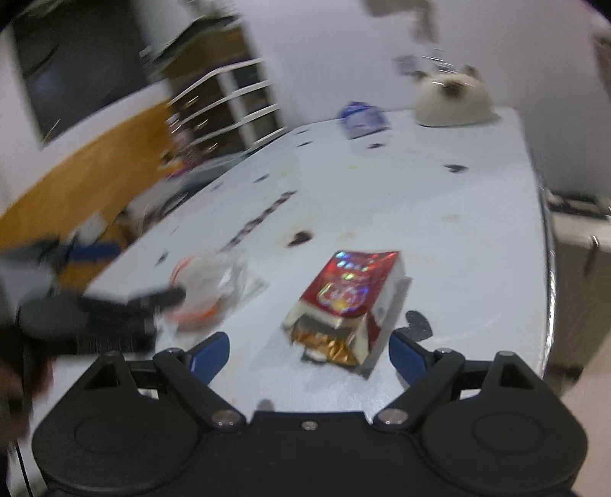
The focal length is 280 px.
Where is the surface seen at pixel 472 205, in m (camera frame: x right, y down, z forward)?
(0.166, -0.062, 0.256)

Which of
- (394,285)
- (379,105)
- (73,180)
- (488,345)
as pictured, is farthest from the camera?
(73,180)

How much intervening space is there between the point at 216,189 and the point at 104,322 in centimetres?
53.8

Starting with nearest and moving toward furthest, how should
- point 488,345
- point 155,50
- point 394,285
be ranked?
1. point 488,345
2. point 394,285
3. point 155,50

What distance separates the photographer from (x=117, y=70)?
2.805ft

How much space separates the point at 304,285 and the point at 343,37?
751mm

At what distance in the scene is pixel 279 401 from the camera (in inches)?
6.56

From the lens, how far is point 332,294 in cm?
18.4

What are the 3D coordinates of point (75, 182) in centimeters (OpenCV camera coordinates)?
(-94.0, -32.9, 80.3)

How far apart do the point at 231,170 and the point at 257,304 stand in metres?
0.569

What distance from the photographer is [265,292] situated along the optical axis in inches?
10.23

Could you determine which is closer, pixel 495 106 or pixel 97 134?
pixel 495 106

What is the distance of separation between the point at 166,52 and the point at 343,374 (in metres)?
1.114

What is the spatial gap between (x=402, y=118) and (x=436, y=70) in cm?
18.1

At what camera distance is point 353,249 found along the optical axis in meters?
0.266

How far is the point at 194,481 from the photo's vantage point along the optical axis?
3.5cm

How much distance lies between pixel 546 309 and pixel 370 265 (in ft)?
0.434

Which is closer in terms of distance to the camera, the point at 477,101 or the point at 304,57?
the point at 477,101

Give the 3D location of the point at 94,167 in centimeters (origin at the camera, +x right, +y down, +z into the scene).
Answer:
(-88.2, -39.8, 85.5)

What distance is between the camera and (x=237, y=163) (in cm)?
80.4

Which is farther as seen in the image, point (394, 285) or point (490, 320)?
point (394, 285)

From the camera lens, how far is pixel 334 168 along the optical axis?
45.9 centimetres

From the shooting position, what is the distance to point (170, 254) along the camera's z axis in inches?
16.32
